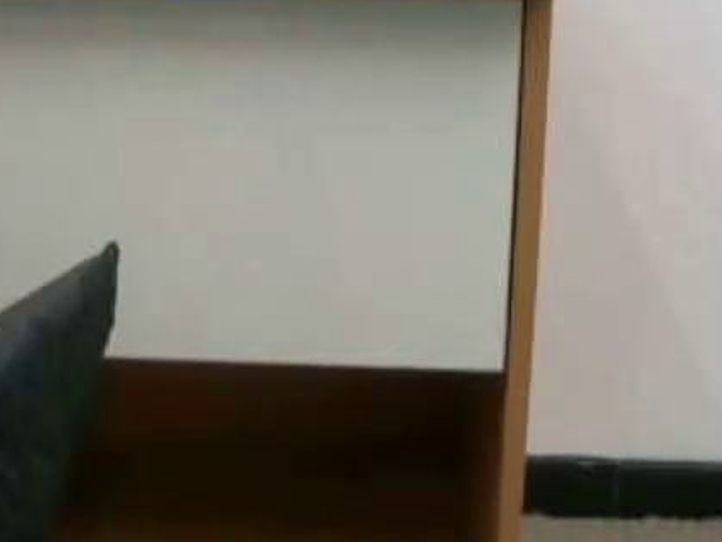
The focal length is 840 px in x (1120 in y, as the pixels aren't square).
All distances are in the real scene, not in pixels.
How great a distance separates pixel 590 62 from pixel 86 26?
0.467 m

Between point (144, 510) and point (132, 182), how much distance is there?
1.127 feet

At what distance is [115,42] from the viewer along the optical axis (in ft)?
1.279

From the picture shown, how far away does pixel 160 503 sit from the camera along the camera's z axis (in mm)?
699

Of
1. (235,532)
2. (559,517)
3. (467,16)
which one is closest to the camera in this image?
(467,16)

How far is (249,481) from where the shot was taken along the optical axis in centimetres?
72.2

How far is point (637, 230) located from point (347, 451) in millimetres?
303

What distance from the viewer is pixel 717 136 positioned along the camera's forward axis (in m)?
0.729

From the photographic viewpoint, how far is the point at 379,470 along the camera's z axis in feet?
2.378

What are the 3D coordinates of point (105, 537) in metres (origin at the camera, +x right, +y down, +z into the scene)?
(-0.207, 0.162, 0.668)

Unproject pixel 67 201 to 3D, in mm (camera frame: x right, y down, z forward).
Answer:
(-146, -26, 414)

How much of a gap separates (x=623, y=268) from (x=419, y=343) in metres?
0.394

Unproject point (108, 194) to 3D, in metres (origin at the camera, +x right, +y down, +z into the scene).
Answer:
(-0.125, -0.028, 0.412)

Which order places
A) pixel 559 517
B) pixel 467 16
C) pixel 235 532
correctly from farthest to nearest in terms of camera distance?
pixel 559 517 → pixel 235 532 → pixel 467 16

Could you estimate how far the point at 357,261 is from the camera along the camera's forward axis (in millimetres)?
418

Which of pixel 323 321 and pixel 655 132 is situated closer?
pixel 323 321

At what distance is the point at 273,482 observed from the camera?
71.9 centimetres

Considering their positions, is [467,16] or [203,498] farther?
[203,498]

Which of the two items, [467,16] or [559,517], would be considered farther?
[559,517]

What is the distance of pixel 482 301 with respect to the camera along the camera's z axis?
0.424 meters

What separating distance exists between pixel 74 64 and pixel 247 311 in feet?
0.400

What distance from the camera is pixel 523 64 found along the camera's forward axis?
0.392 metres

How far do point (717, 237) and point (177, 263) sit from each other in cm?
53.3
